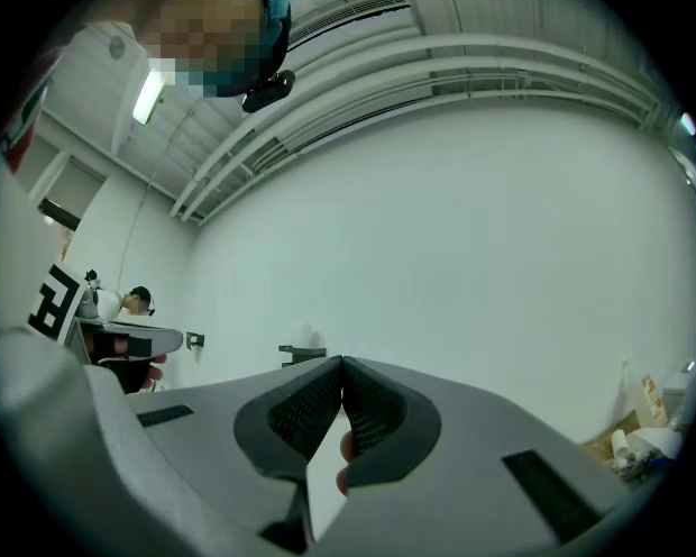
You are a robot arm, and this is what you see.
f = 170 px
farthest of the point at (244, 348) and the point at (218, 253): the point at (218, 253)
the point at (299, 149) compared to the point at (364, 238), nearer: the point at (364, 238)
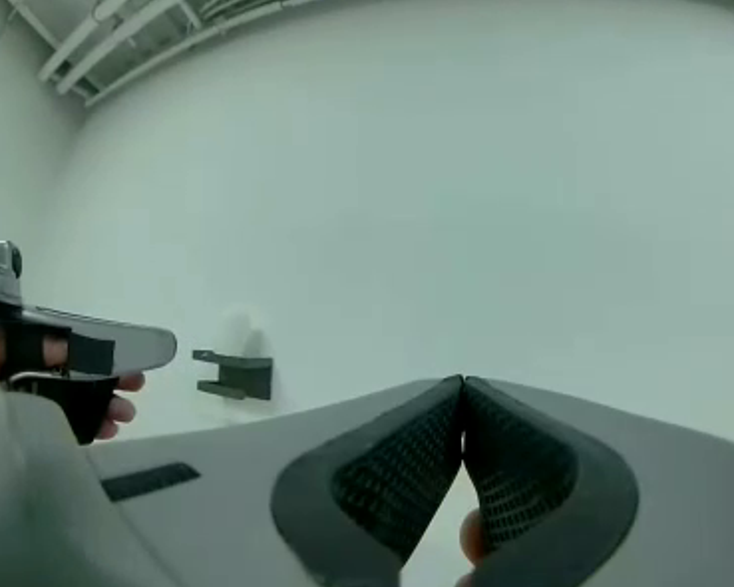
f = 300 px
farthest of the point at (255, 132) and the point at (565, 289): the point at (255, 132)
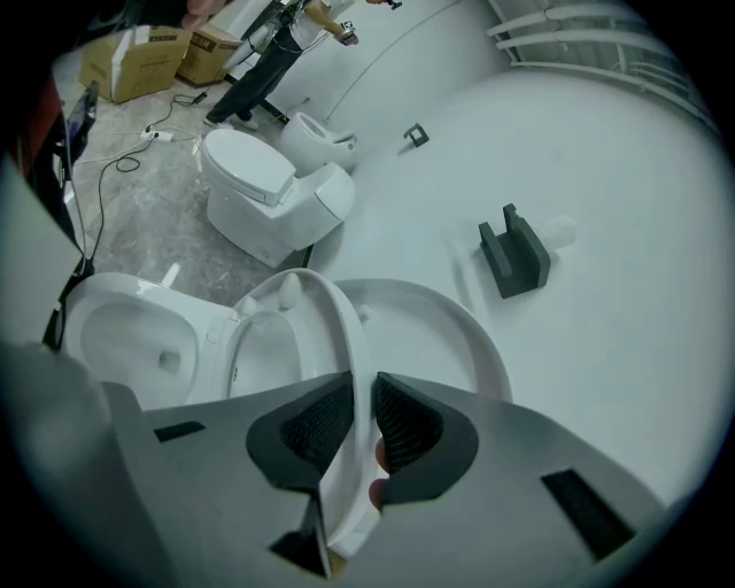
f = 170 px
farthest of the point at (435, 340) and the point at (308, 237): the point at (308, 237)
